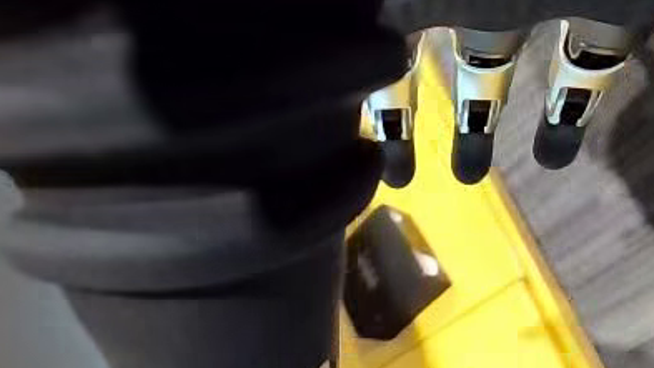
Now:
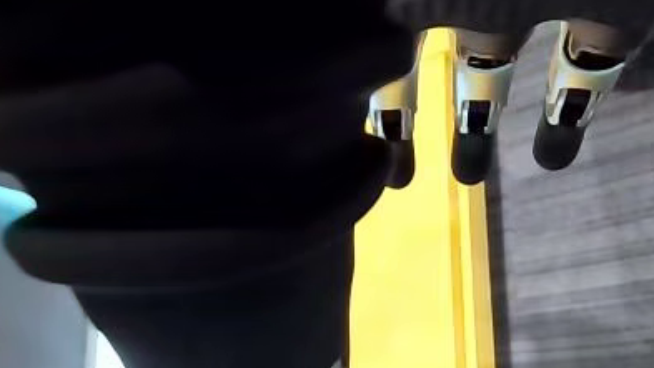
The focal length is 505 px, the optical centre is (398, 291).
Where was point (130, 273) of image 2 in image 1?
on the gripper
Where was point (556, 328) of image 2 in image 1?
out of view
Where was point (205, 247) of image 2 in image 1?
on the gripper
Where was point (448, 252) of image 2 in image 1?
out of view
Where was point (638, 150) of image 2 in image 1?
out of view
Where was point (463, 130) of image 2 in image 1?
on the gripper
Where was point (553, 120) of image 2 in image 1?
on the gripper
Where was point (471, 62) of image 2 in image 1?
on the gripper
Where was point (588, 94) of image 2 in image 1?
on the gripper
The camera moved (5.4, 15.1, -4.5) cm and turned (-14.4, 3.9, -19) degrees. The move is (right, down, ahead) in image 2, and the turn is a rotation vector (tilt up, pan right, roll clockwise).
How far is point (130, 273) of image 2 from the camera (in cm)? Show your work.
Match in image 1: it moves with the camera, so can't triangulate
Depth by eye: about 5.0 cm
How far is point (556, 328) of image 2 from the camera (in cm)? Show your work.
Match in image 1: out of view, so can't triangulate
Depth by eye: about 62.9 cm
